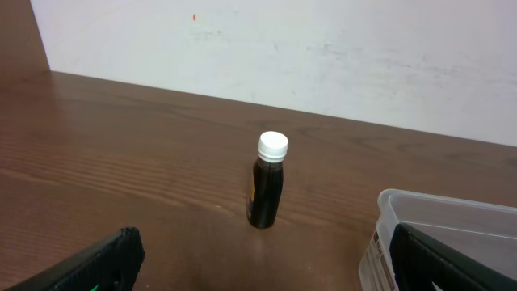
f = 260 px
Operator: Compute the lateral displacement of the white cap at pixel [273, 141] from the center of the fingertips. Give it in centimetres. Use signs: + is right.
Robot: 1.3
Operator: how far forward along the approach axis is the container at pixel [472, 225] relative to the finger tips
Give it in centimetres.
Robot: 11.9
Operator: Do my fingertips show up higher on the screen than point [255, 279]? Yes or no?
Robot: yes
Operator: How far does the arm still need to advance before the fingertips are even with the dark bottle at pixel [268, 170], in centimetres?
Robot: 16.1
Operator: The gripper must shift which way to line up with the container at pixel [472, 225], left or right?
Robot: right
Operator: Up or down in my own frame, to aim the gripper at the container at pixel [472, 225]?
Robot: down
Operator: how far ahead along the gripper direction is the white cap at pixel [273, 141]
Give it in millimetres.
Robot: 167
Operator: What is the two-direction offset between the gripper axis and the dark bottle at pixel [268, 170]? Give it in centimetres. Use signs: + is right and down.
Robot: [0.8, 6.9]
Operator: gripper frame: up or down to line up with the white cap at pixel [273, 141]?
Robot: down
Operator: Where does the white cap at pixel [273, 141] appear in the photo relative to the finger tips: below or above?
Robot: above
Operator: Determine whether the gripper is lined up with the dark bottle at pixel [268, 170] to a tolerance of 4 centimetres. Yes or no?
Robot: no
